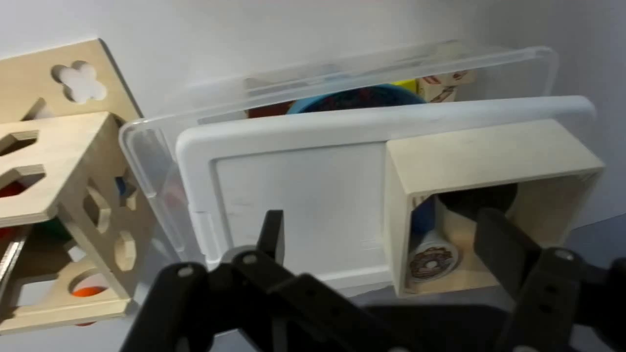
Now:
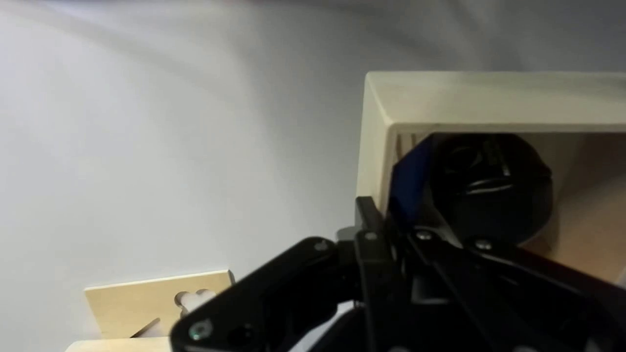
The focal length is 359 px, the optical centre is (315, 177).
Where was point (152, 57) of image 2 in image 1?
out of view
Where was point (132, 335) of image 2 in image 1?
[22, 118]
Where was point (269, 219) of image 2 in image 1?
out of view
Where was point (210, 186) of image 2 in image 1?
out of view
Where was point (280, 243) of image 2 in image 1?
[143, 1]
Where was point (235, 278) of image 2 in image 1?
[109, 48]
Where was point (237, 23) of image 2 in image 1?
out of view
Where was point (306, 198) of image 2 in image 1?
out of view
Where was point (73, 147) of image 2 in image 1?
out of view
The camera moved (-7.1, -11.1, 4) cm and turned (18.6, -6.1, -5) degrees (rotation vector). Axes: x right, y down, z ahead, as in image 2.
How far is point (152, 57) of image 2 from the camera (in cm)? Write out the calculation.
Match in image 1: out of view, so can't triangulate
Depth by eye ≈ 26.0 cm
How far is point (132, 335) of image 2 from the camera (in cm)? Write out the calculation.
Match in image 1: (22, 118)
Lens distortion: small
Corrected for the turn = (22, 118) rotated by (-18.6, 6.1, 5) degrees = (84, 214)
Shift in y = 214 - 335 = -121 px
Pixels from centre = 214 - 177 = 37 px
Depth = (focal length · move down - pixels from centre · move ahead) / shift = (359 · (-11.1) - 37 · 4) / (-121) = (-3984.9 - 148) / (-121) = -4132.9 / (-121) = 34.2 cm
